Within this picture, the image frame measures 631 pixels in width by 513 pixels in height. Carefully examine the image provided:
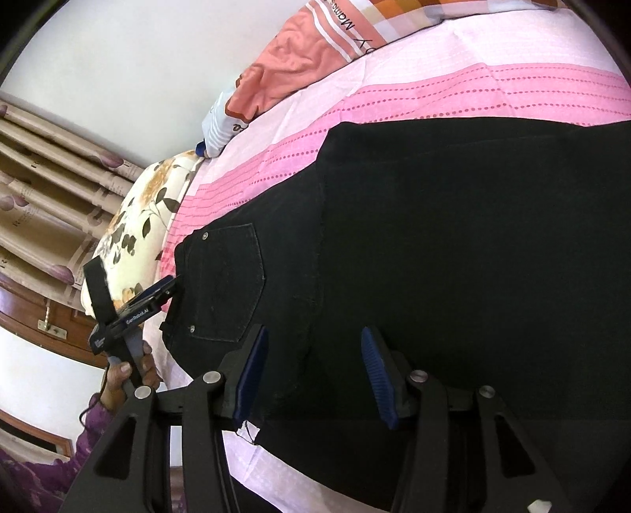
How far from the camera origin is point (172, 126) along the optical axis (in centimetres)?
64.4

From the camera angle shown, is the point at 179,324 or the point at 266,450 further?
the point at 179,324

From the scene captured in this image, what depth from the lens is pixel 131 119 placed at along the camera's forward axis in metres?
0.585

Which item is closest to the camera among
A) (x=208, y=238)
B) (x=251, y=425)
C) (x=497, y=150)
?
(x=497, y=150)

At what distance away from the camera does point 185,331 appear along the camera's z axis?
0.256 metres

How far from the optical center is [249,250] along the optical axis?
0.216 m

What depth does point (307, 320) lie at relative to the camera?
154 millimetres

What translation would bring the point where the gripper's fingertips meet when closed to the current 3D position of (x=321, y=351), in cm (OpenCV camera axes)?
(0.3, 1.3, 1.1)

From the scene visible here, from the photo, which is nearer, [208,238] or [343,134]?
[343,134]

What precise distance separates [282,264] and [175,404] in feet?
0.435

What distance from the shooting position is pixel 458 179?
0.108 meters

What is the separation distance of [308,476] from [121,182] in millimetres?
1164

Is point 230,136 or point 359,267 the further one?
point 230,136

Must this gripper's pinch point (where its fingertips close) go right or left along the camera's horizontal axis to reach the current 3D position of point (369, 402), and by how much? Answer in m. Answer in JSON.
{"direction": "right", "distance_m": 0.027}

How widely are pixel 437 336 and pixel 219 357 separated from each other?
0.607 ft

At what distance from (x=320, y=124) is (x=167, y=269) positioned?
455 mm

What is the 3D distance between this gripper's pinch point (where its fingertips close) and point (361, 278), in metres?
0.040

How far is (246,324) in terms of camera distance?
193 mm

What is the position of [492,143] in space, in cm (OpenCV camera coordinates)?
(10.2, -7.2, 9.7)

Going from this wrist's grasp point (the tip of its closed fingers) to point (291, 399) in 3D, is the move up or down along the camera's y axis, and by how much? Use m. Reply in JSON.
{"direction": "down", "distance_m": 0.047}

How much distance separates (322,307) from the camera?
5.87 inches

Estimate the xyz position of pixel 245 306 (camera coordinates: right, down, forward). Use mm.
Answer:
(-58, 32, 200)

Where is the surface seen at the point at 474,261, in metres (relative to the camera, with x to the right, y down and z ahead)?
(0.074, -0.003, 0.096)

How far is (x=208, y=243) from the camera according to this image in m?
0.265

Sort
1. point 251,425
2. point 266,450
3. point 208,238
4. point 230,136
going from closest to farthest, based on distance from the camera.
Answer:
point 266,450 < point 251,425 < point 208,238 < point 230,136

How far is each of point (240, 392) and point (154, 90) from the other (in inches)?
34.02

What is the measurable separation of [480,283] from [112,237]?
2.914ft
